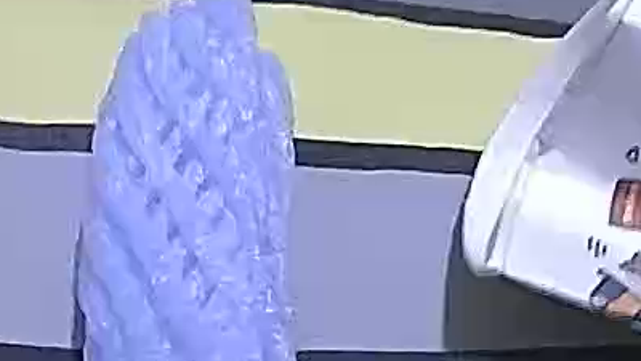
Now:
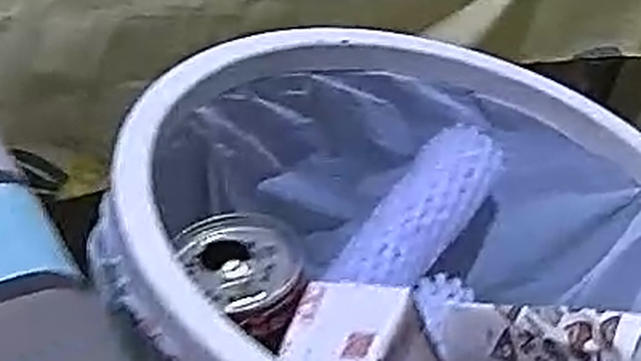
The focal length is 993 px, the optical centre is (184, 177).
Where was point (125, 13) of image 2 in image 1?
out of view
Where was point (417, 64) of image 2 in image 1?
out of view
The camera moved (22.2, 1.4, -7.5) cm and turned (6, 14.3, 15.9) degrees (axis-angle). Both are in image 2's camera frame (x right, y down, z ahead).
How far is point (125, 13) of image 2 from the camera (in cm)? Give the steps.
Same point in image 1: out of view, so can't triangulate
Estimated depth: about 67.7 cm
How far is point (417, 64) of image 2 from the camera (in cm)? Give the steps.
Same point in image 1: out of view, so can't triangulate
Estimated depth: about 43.6 cm
